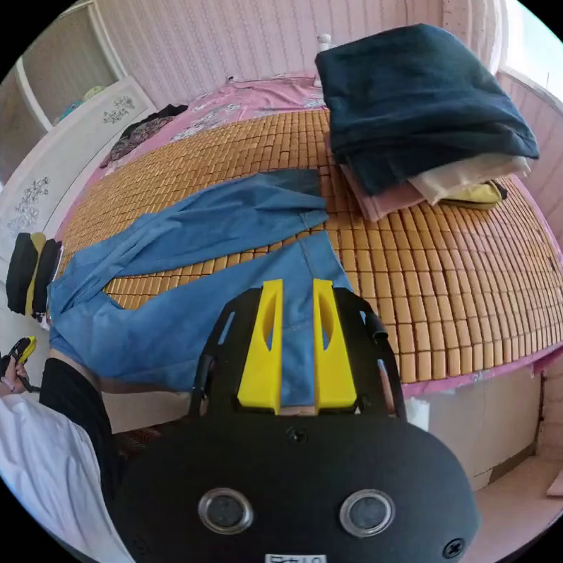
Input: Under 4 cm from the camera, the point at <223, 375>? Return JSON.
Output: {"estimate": false}
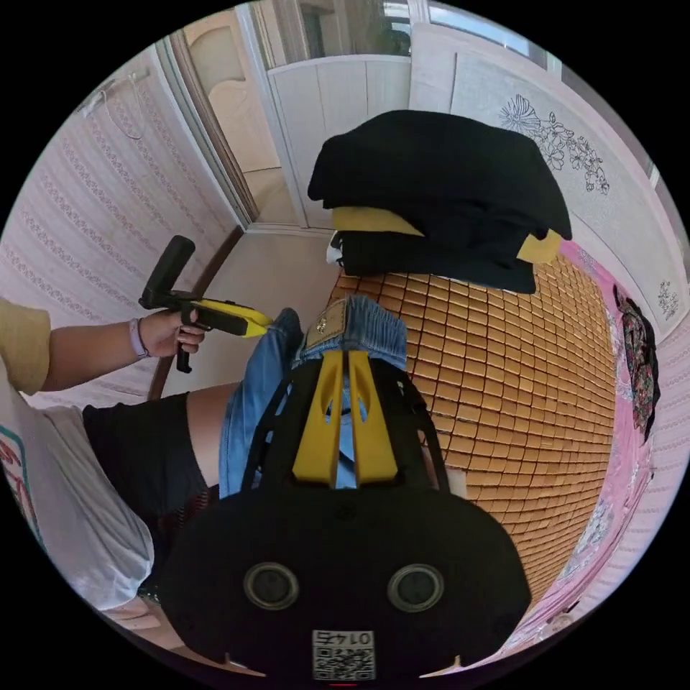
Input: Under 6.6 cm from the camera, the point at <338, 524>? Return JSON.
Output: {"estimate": true}
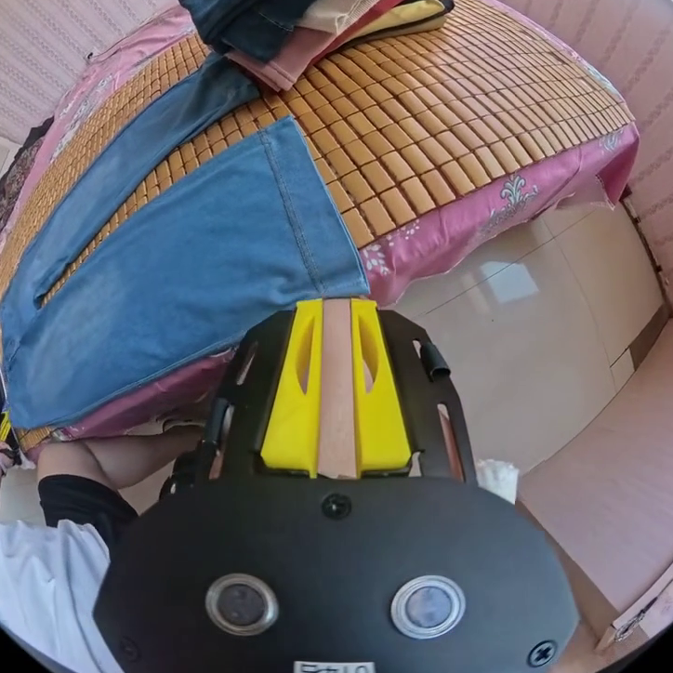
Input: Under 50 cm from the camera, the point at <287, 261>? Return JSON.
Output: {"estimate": true}
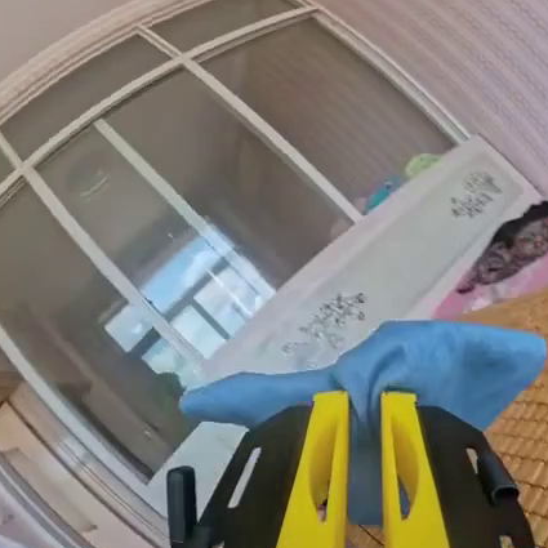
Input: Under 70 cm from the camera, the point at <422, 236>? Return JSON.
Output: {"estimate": false}
